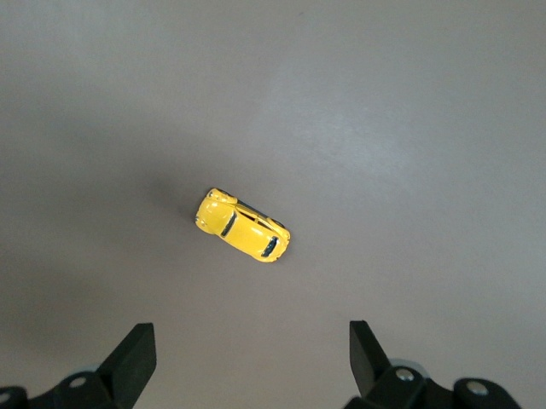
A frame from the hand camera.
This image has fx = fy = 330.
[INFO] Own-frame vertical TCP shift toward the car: Up.
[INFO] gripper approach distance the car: 173 millimetres.
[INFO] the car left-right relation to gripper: Left.
